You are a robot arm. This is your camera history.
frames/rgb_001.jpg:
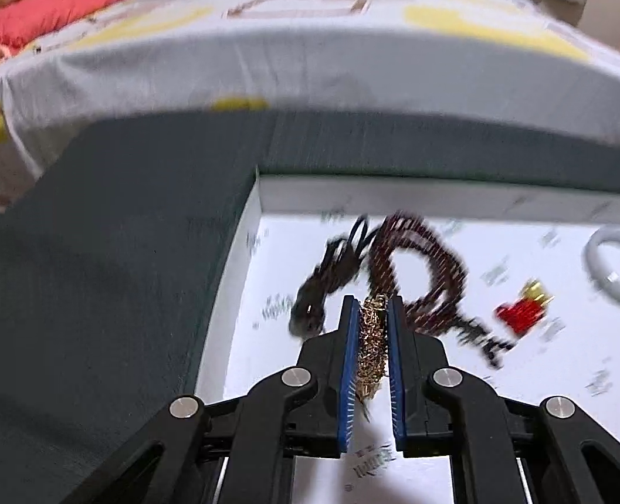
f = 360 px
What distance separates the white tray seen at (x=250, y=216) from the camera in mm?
212 mm
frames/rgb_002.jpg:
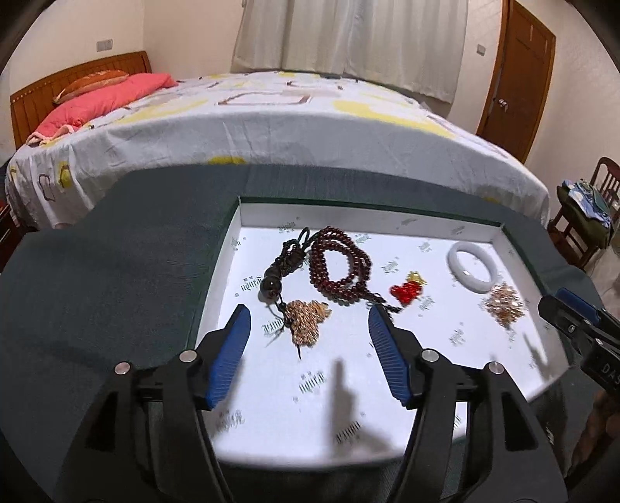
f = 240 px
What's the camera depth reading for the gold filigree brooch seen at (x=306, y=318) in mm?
162 mm
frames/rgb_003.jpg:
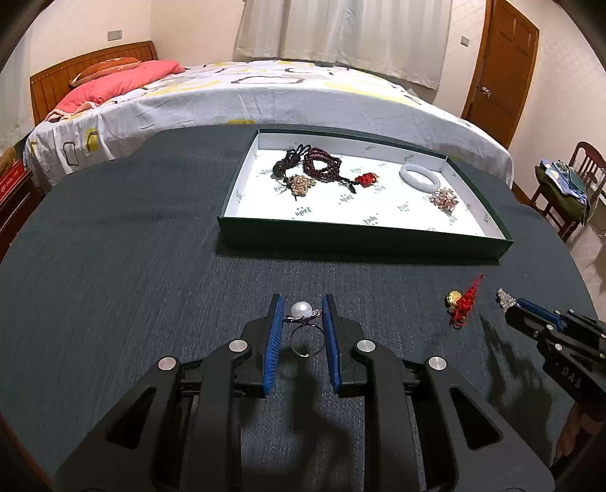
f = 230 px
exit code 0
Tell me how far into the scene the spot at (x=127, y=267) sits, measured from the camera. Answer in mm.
170 mm
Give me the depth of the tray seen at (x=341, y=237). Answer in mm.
189 mm
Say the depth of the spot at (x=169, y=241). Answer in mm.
196 mm
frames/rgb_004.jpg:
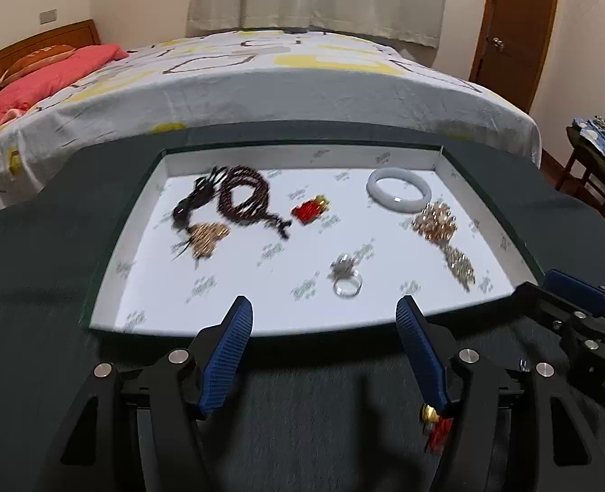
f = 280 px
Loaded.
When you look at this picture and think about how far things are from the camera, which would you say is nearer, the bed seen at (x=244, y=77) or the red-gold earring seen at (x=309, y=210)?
the red-gold earring
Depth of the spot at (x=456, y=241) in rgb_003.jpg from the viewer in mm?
193 mm
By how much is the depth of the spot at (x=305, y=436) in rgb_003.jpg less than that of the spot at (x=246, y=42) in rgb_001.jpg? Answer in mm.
263 mm
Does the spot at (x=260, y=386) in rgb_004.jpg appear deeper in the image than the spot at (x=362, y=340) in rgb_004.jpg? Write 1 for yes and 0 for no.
0
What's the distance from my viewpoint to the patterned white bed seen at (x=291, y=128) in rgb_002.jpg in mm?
374 mm
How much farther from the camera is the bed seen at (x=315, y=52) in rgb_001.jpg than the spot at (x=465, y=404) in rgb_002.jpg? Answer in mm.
240 mm
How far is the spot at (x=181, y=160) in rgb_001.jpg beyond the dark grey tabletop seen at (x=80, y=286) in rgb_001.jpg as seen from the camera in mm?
107 mm
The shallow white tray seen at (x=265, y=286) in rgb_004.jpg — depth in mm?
191 mm
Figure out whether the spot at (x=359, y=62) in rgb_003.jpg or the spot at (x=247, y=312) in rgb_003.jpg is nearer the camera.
the spot at (x=247, y=312) in rgb_003.jpg
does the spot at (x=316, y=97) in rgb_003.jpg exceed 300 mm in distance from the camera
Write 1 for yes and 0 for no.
1
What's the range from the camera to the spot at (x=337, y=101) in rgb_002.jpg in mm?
493 mm
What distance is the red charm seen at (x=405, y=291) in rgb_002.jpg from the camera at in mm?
186 mm
